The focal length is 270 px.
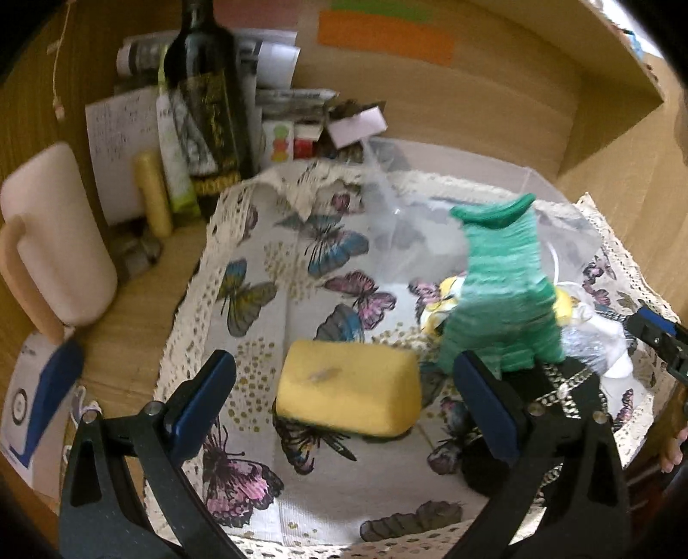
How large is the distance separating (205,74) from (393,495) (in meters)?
0.303

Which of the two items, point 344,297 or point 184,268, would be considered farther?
point 184,268

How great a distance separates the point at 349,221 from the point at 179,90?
208 millimetres

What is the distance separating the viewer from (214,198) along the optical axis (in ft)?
0.732

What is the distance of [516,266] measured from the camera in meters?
0.122

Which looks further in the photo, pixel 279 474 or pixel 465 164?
pixel 465 164

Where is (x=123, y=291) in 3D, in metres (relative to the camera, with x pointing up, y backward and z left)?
(-0.013, -0.187, 0.210)

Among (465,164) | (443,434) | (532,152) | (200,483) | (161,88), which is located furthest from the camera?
(532,152)

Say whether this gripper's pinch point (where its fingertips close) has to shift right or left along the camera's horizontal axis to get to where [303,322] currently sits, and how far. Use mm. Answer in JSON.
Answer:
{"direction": "left", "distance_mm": 26}

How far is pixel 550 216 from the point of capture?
0.267m

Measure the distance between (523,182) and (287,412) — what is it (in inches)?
15.85

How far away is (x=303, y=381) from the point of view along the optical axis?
109 millimetres

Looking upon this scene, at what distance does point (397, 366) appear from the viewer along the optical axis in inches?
4.71

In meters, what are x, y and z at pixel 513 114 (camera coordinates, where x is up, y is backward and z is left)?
(0.293, -0.333, -0.304)

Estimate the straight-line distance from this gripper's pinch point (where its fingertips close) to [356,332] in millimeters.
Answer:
39

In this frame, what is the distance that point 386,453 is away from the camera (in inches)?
4.36

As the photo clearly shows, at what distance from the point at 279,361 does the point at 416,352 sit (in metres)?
0.087

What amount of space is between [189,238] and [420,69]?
1.282ft

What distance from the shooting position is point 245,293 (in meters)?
0.183

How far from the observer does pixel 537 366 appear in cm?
12.0

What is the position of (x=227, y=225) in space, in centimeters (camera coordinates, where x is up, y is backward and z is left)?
(5.0, -23.0, 11.0)

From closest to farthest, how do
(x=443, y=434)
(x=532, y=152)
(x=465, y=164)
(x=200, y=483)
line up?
(x=200, y=483)
(x=443, y=434)
(x=465, y=164)
(x=532, y=152)

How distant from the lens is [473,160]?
0.279 metres

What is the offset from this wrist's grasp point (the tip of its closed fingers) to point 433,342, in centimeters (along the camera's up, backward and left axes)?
(-0.9, -3.8, -6.1)

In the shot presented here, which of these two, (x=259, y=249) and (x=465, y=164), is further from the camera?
(x=465, y=164)

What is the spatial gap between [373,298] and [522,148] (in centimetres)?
45.4

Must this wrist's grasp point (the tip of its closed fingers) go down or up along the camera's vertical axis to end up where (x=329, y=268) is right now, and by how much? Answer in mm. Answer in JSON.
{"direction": "up", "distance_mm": 43}
